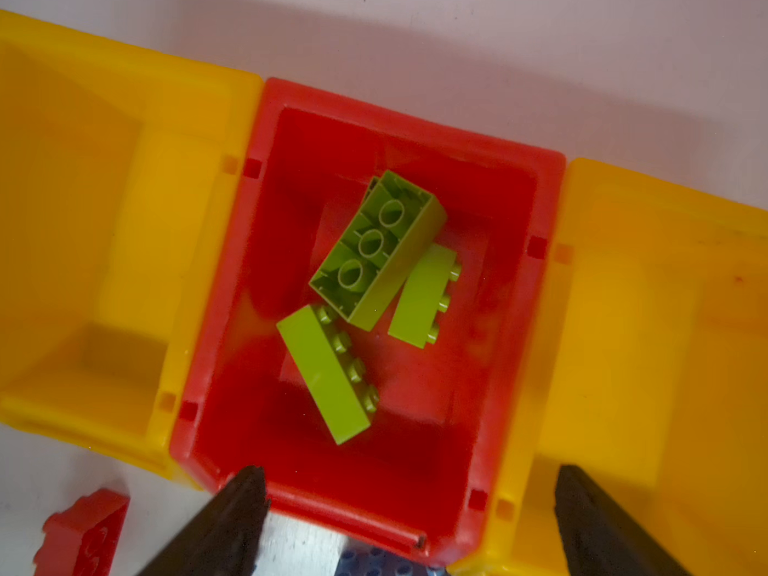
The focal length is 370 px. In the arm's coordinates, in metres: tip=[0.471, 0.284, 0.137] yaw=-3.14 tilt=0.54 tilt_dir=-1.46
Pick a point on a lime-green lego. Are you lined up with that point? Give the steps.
Lime-green lego: pixel (424, 298)
Where the gripper would land: (416, 385)
Gap right in the image ~ 0.005 m
Gap up in the image ~ 0.046 m
Image right, in the arm's axes = (cos(yaw), sin(yaw)) = (cos(-3.14), sin(-3.14)) = (-1.000, -0.002)
Image up, in the arm's axes = (-sin(yaw), cos(yaw)) = (0.002, -1.000)
Move = gap right * image right + gap up * image up = 0.005 * (-1.000, -0.002) + 0.046 * (0.002, -1.000) = (-0.005, -0.046) m
Goal = tip + move = (0.471, 0.284) + (-0.005, -0.046) = (0.466, 0.238) m
Distance to move = sqrt((-0.005)**2 + (-0.046)**2) = 0.046 m
Lined up (within 0.02 m)? 0.046 >= 0.02, so no
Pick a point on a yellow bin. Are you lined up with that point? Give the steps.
Yellow bin: pixel (84, 189)
Where the gripper would land: (416, 385)
Gap right in the image ~ -0.178 m
Gap up in the image ~ 0.102 m
Image right, in the arm's axes = (cos(yaw), sin(yaw)) = (cos(-3.14), sin(-3.14)) = (-1.000, -0.002)
Image up, in the arm's axes = (-sin(yaw), cos(yaw)) = (0.002, -1.000)
Move = gap right * image right + gap up * image up = -0.178 * (-1.000, -0.002) + 0.102 * (0.002, -1.000) = (0.178, -0.102) m
Goal = tip + move = (0.471, 0.284) + (0.178, -0.102) = (0.649, 0.182) m
Distance to move = sqrt(0.178**2 + (-0.102)**2) = 0.205 m
Lined up (within 0.02 m)? 0.205 >= 0.02, so no
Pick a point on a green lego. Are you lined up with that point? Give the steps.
Green lego: pixel (318, 344)
Where the gripper would land: (416, 385)
Gap right in the image ~ -0.047 m
Gap up in the image ~ 0.025 m
Image right, in the arm's axes = (cos(yaw), sin(yaw)) = (cos(-3.14), sin(-3.14)) = (-1.000, -0.002)
Image up, in the arm's axes = (-sin(yaw), cos(yaw)) = (0.002, -1.000)
Move = gap right * image right + gap up * image up = -0.047 * (-1.000, -0.002) + 0.025 * (0.002, -1.000) = (0.047, -0.025) m
Goal = tip + move = (0.471, 0.284) + (0.047, -0.025) = (0.518, 0.259) m
Distance to move = sqrt(0.047**2 + (-0.025)**2) = 0.053 m
Lined up (within 0.02 m)? 0.053 >= 0.02, so no
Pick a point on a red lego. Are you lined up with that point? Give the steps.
Red lego: pixel (73, 557)
Where the gripper would land: (416, 385)
Gap right in the image ~ -0.176 m
Gap up in the image ~ -0.078 m
Image right, in the arm's axes = (cos(yaw), sin(yaw)) = (cos(-3.14), sin(-3.14)) = (-1.000, -0.002)
Image up, in the arm's axes = (-sin(yaw), cos(yaw)) = (0.002, -1.000)
Move = gap right * image right + gap up * image up = -0.176 * (-1.000, -0.002) + (-0.078) * (0.002, -1.000) = (0.176, 0.078) m
Goal = tip + move = (0.471, 0.284) + (0.176, 0.078) = (0.647, 0.362) m
Distance to move = sqrt(0.176**2 + 0.078**2) = 0.193 m
Lined up (within 0.02 m)? 0.193 >= 0.02, so no
